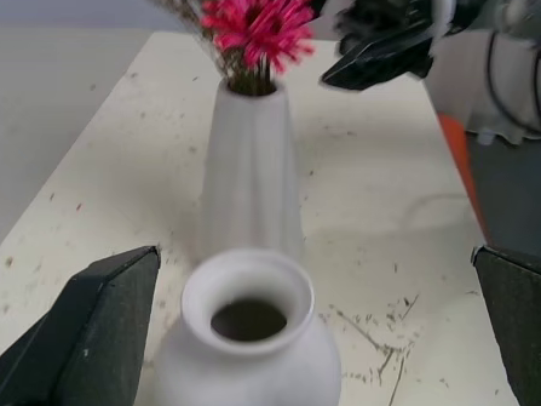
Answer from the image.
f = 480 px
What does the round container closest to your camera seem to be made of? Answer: White ceramic, by the look of it
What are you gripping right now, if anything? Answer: Nothing; the jaws are open
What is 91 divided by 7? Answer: 13
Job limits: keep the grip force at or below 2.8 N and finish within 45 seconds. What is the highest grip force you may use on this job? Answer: The grip force may be at most 2.8 N.
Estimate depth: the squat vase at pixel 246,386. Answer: 6.1 in
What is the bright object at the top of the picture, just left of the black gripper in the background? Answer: It is a pink flower.
